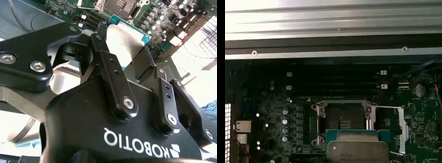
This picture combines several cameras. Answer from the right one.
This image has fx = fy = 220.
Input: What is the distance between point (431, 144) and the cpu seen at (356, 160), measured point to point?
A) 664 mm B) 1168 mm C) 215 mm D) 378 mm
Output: C)
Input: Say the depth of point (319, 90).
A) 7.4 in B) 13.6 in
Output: B)
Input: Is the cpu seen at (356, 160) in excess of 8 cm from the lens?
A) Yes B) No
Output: A)
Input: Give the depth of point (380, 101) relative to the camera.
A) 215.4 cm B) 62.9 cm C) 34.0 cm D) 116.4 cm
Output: C)
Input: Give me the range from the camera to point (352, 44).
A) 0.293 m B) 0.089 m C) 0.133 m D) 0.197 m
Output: D)
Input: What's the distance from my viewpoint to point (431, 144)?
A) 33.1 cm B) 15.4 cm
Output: A)
